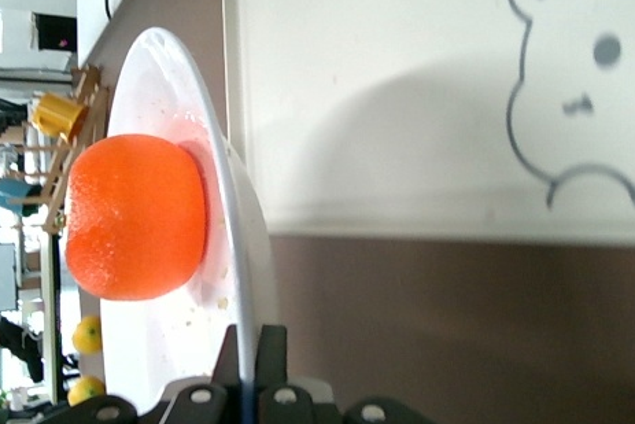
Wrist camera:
(1) Is the orange @ <136, 196> narrow enough for the fingers, given they open to 3.1 cm?
A. No
B. Yes
Solution: A.
(2) With respect to the orange @ <136, 196>, does the plate @ <163, 340> appear down or up in the frame?
A. up
B. down
Solution: B.
